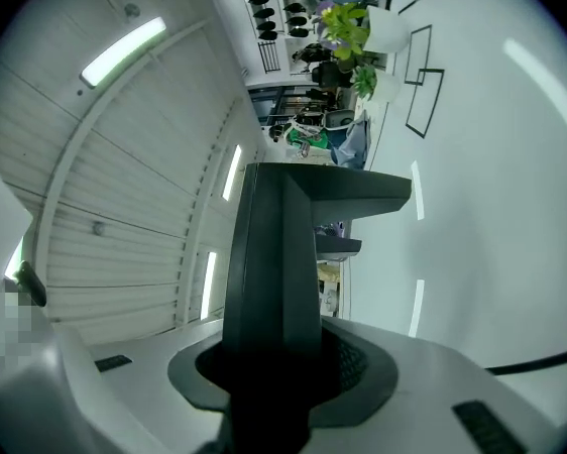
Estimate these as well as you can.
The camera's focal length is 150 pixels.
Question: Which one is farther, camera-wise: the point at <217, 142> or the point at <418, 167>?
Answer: The more distant is the point at <217, 142>.

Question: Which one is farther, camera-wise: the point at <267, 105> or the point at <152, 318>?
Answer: The more distant is the point at <267, 105>.

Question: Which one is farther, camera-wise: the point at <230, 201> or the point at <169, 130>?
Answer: The more distant is the point at <230, 201>.

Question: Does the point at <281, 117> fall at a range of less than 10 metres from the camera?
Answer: yes

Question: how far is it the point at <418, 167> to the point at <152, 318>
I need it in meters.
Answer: About 2.82 metres.

